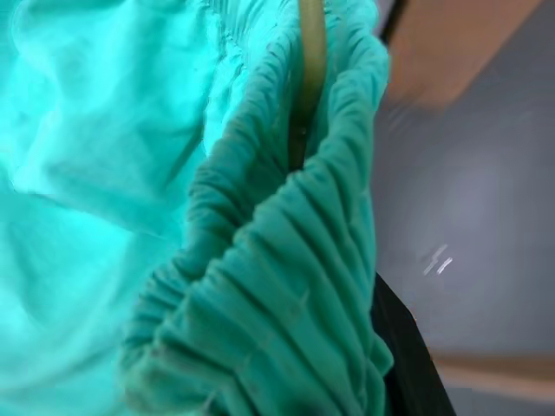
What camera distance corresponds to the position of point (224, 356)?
2.37 inches

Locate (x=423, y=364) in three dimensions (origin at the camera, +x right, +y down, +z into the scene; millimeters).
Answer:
(31, 32, 69)

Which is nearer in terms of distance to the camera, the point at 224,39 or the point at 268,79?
the point at 268,79

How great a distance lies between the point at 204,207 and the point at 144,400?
0.111 feet

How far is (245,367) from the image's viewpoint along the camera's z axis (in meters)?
0.07

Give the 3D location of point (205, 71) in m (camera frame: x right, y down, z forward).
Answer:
(-0.024, -0.047, 0.118)

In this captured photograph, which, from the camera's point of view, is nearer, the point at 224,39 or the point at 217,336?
the point at 217,336

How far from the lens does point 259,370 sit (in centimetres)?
6.8

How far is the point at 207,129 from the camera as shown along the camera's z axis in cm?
11.6

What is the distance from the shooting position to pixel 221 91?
11.5 centimetres

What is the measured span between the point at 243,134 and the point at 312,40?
0.03 m

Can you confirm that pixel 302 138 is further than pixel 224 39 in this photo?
No

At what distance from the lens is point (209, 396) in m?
0.07

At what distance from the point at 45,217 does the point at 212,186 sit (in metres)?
0.09

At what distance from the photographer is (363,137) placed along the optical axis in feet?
0.20

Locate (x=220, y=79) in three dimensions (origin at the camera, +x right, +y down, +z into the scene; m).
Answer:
(-0.018, -0.044, 0.116)

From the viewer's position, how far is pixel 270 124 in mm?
69

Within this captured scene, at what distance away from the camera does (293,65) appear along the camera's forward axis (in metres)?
0.07

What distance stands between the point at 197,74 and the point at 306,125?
61mm

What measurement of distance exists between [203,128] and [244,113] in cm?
5.3

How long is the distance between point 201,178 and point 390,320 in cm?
4.9
